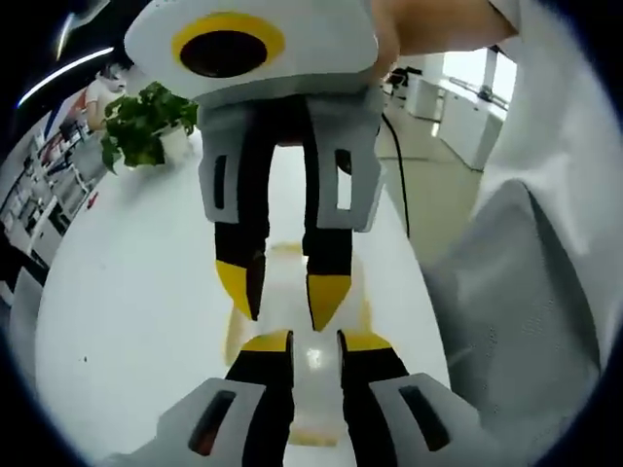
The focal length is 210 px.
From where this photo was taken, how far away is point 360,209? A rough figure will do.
Around 9 cm.
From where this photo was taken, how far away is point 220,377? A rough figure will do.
Around 17 cm.
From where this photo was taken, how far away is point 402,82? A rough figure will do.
Around 266 cm.
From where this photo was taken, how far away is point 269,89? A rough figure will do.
Around 6 cm.
